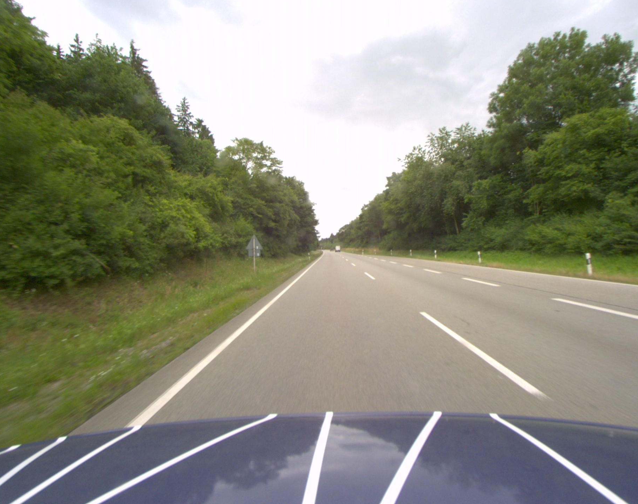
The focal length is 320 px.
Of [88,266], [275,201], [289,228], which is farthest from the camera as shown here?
[289,228]

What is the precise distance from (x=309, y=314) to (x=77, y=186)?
701 centimetres

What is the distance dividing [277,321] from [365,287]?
20.4ft

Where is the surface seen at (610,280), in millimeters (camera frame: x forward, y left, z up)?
(12367, -11644, -1123)

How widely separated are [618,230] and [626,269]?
2737 millimetres

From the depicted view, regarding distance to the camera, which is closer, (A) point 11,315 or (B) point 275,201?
(A) point 11,315

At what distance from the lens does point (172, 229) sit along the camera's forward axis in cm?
1275

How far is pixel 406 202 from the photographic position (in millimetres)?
43974

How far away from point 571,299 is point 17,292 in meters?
13.7

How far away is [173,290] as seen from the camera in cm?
1217

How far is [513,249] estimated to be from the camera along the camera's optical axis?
26.3 meters

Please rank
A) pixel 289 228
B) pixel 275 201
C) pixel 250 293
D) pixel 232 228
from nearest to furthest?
pixel 250 293 < pixel 232 228 < pixel 275 201 < pixel 289 228

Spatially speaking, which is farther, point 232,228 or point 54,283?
point 232,228

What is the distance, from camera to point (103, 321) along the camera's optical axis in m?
8.16

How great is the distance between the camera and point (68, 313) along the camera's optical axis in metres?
7.79

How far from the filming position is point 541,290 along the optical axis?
1054 cm

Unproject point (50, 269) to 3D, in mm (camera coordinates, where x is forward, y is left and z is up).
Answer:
(7760, 6299, -404)

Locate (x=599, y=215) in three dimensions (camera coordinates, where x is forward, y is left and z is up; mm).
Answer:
(19749, -17916, 2336)

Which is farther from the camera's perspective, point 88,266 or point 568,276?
point 568,276

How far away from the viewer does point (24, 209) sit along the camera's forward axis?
704 cm

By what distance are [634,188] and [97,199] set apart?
27700 millimetres

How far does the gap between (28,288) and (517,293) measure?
1353 cm

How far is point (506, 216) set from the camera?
3154cm
